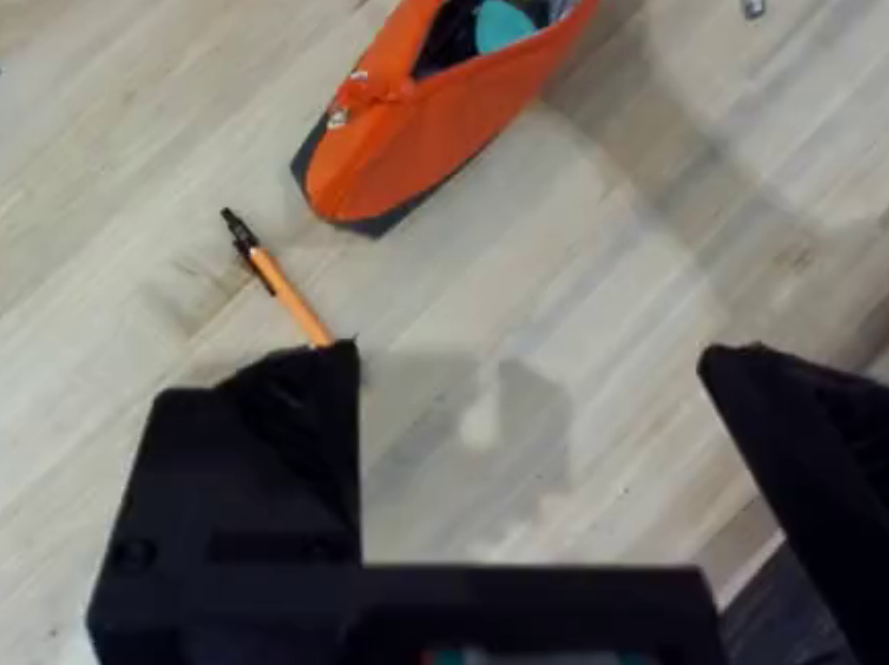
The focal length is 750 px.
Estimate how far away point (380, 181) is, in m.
0.437
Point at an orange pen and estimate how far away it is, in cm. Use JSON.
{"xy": [274, 280], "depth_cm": 47.3}
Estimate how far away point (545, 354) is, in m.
0.486
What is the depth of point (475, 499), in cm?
47.0
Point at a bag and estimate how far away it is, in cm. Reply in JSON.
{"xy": [444, 81], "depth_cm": 40.8}
